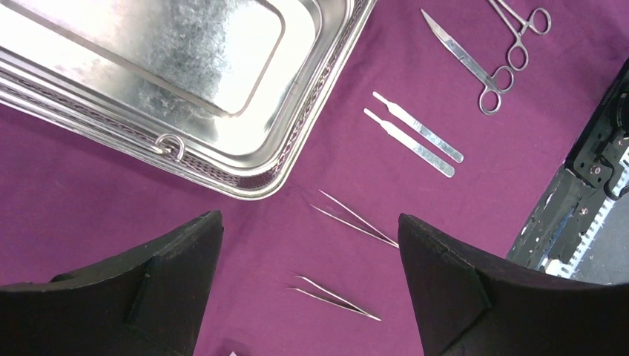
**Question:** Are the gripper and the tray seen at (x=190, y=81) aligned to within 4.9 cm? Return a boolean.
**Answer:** false

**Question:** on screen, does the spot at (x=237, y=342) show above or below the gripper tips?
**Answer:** below

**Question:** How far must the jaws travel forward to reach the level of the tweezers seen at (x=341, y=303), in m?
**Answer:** 0.03

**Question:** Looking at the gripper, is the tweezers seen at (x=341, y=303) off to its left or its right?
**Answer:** right

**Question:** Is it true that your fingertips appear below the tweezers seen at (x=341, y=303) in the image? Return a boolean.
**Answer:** false

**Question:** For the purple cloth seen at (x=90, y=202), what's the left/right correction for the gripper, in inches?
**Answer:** left by 7

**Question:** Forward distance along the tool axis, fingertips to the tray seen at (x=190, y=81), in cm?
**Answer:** 13

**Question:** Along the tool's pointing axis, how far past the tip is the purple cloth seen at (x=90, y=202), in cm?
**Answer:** 6

